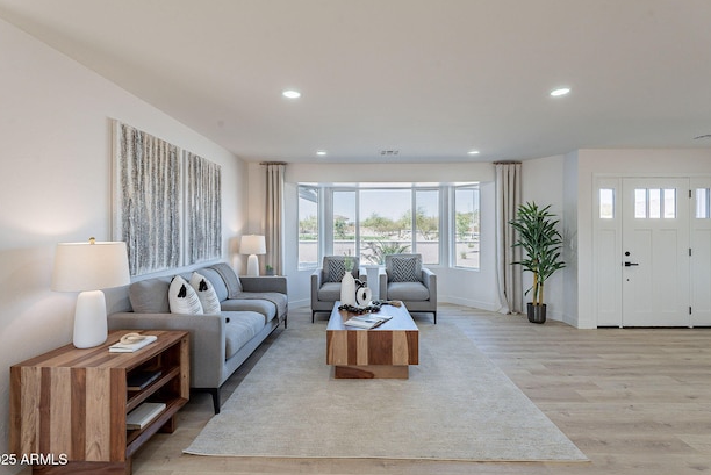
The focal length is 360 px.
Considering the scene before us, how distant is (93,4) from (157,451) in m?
2.49

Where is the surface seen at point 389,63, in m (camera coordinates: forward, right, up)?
(2.37, 0.23, 1.15)

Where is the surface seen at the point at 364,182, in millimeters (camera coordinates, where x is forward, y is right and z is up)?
(5894, 144, 898)

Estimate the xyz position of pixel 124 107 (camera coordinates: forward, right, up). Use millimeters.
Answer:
(2913, -1873, 1058)

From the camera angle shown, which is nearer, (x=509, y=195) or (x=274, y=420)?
(x=274, y=420)

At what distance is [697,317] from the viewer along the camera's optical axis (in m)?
4.94

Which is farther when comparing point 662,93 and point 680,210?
point 680,210

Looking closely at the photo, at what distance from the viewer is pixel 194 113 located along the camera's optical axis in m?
3.44

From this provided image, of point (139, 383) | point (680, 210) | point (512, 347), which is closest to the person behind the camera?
point (139, 383)

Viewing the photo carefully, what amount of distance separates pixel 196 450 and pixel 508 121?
3818 millimetres

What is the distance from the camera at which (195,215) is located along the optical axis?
4.08 meters

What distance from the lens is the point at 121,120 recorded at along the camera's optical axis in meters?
2.87

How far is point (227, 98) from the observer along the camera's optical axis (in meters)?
3.03

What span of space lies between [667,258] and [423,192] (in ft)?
12.3

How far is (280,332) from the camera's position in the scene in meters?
4.63

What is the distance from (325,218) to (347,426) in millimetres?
4737

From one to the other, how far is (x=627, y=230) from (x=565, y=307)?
4.42 feet

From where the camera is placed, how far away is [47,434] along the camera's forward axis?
1.88 metres

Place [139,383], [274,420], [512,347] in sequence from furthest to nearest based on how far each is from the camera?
[512,347] → [274,420] → [139,383]

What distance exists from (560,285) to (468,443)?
395 centimetres

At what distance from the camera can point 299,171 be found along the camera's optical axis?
5845 mm

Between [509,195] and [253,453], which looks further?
[509,195]

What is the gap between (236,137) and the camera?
14.1 feet
